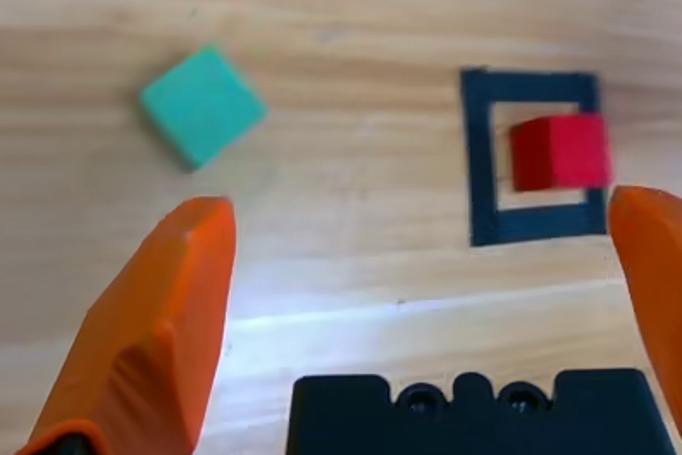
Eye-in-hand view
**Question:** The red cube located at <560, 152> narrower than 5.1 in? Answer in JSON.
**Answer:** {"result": true}

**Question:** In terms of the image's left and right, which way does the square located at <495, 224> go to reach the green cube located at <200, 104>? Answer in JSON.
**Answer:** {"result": "left"}

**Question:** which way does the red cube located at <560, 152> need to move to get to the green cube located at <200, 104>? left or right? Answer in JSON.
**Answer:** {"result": "left"}

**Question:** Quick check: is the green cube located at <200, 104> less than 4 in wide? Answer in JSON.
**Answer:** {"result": true}

